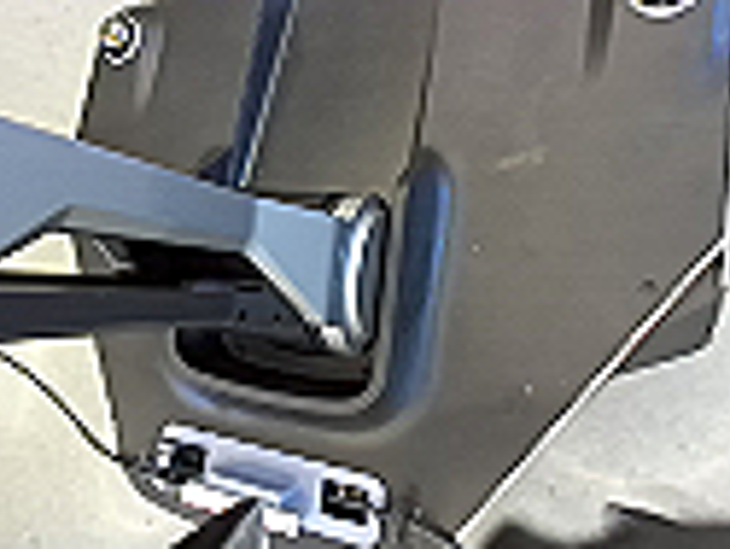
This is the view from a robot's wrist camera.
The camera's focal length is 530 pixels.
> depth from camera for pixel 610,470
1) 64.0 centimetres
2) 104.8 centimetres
1
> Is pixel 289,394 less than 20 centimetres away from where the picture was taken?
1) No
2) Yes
1
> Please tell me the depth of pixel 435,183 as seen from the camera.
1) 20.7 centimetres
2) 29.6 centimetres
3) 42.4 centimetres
3
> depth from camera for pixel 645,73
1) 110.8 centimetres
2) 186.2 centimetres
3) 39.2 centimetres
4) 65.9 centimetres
3
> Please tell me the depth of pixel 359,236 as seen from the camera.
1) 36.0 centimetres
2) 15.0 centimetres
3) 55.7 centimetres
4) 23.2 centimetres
1
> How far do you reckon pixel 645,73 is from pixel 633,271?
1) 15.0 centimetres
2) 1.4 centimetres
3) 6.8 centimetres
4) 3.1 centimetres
1
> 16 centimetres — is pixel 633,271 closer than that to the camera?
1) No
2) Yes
1
